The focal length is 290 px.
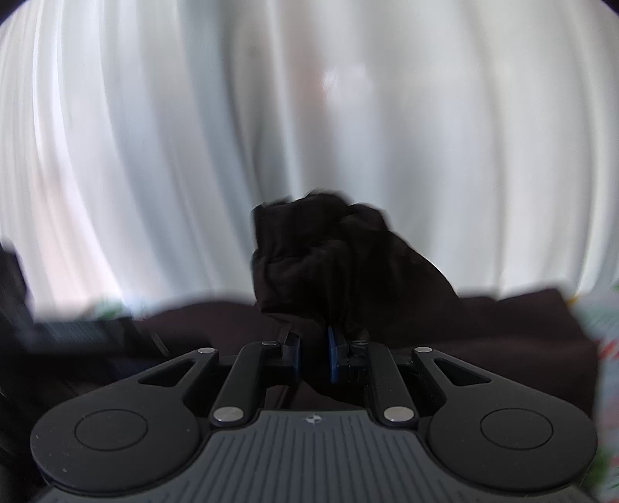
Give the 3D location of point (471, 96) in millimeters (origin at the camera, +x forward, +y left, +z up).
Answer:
(270, -191, 205)

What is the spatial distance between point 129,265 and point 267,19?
0.54 meters

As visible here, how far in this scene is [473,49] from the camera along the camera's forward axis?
0.24 metres

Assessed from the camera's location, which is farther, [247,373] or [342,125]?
[342,125]

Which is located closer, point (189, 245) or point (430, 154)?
point (430, 154)

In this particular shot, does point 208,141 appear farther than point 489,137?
Yes

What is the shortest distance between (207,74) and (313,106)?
0.564ft

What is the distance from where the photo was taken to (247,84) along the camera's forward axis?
34.2cm

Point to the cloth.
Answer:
[503,333]

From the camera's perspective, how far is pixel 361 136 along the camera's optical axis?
0.34m

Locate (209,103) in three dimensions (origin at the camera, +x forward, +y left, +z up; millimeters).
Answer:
(363, 157, 241)

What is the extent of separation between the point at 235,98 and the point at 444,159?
0.984ft

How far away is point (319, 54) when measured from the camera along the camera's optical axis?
0.30 meters

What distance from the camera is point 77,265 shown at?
52.3 cm

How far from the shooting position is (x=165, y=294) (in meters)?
0.57

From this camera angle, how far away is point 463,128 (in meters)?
0.29

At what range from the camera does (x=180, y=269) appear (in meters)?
0.53

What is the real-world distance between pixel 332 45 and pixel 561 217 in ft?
1.24
